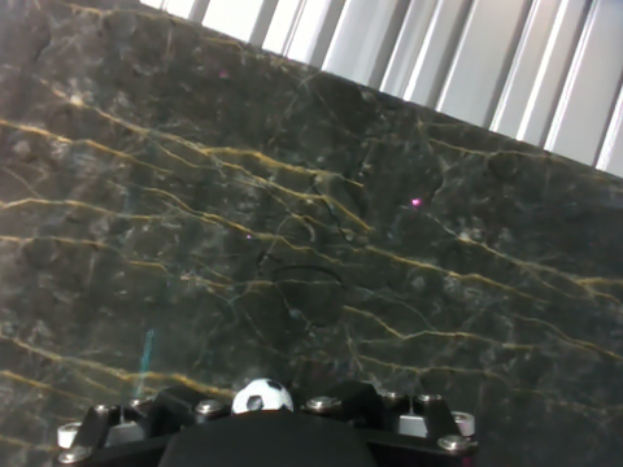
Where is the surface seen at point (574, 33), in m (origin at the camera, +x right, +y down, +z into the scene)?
(0.175, -0.134, 0.404)

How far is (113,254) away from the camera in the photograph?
0.352 metres

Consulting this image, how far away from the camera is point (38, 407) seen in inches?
13.58

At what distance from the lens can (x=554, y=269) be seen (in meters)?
0.397

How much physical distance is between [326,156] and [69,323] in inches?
7.43

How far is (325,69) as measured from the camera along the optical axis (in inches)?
14.77

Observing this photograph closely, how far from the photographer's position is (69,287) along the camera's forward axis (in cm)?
34.8

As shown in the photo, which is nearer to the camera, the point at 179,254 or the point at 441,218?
the point at 179,254

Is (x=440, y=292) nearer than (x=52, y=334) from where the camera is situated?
No

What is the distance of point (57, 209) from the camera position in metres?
0.347

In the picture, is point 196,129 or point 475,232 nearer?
point 196,129

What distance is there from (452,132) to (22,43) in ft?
0.894

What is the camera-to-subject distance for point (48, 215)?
34.6 centimetres

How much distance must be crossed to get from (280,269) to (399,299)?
7.9 centimetres

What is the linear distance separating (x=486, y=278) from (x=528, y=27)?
16.8 cm

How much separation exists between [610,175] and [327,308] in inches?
8.23

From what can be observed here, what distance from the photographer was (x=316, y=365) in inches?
14.62

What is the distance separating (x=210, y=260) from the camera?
0.362 metres

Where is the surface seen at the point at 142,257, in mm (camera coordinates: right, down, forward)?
(-104, 15, 355)

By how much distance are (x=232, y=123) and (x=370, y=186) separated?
0.096 meters

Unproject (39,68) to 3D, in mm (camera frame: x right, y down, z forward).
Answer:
(-164, -100, 345)
